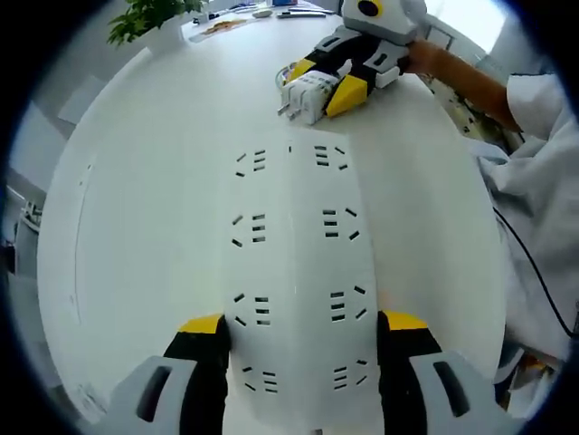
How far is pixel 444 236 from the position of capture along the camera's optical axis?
5.15 inches

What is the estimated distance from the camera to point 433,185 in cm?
14.4

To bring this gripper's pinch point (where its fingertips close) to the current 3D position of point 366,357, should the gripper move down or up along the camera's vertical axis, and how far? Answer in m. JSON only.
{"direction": "down", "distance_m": 0.023}

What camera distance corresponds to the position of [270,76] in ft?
0.616

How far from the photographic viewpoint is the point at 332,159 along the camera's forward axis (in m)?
0.117

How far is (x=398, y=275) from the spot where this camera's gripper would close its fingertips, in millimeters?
78

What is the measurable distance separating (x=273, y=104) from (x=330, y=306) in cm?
19.0

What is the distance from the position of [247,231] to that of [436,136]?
0.225m

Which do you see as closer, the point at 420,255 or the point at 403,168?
the point at 420,255

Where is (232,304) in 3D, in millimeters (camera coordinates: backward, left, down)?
(-97, 37, 43)

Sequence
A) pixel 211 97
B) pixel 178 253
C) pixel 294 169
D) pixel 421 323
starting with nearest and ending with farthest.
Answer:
pixel 421 323
pixel 294 169
pixel 178 253
pixel 211 97

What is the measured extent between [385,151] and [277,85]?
0.146 meters

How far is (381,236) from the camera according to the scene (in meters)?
0.132

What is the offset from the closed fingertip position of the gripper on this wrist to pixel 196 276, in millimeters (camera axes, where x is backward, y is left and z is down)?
(-2, 74, -13)

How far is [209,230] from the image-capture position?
135 mm

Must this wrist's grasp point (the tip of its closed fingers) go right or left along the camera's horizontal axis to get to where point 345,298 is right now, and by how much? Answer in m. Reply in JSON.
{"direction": "right", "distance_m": 0.027}

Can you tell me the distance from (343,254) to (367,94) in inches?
5.86

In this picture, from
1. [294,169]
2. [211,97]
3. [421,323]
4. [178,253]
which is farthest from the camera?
[211,97]

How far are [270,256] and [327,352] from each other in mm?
60

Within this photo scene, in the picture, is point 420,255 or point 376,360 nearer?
point 376,360

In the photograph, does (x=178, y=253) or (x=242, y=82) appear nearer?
(x=178, y=253)

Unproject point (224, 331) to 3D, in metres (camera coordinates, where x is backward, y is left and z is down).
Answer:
(-0.088, 0.040, 0.057)

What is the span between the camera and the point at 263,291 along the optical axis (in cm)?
9.4

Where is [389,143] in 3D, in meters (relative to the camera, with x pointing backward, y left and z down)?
(-0.155, -0.087, -0.079)

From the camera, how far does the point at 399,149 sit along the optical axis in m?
0.153

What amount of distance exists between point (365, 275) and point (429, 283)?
0.072 meters

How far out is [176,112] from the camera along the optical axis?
178mm
